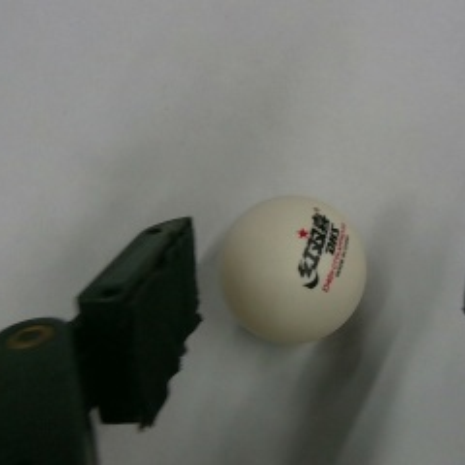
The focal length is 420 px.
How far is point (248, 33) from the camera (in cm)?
15.5
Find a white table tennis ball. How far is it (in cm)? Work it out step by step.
Location: (293, 260)
Opposite edges: (293, 196), (293, 341)
Apparent size = 341 - 196 = 145 px
True size ≈ 3.6 cm
Distance from the camera = focal length × true size / apparent size = 420 × 3.6 / 145 = 10.4 cm
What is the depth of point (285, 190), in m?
0.142
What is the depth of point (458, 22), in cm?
16.0
